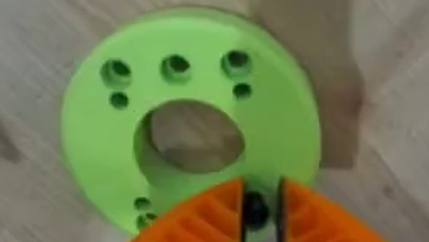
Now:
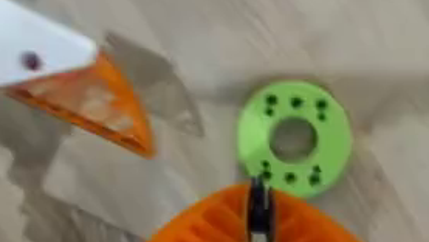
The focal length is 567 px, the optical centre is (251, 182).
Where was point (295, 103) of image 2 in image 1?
[175, 70]
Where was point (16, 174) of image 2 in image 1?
out of view
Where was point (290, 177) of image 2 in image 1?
hidden
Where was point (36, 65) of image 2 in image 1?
out of view
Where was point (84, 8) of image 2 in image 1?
out of view
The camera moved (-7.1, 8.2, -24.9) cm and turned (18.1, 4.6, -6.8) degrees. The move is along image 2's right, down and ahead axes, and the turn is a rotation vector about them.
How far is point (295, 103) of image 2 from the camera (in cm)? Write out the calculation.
Same point in image 1: (175, 70)
Lens distortion: small
Without the rotation = (175, 70) rotated by (-18.1, -4.6, 6.8) degrees = (132, 239)
Shift in x = 132 − 295 = -163 px
Pixels from centre = 132 − 251 = -119 px
Depth = (focal length × move right − pixels from centre × move ahead) ÷ shift = (567 × (-7.1) − (-119) × (-24.9)) ÷ (-163) = (-4025.7 − 2963.1) ÷ (-163) = -6988.8 ÷ (-163) = 42.9 cm
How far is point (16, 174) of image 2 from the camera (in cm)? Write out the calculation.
Same point in image 1: out of view, so can't triangulate
Depth by eye ≈ 45.9 cm
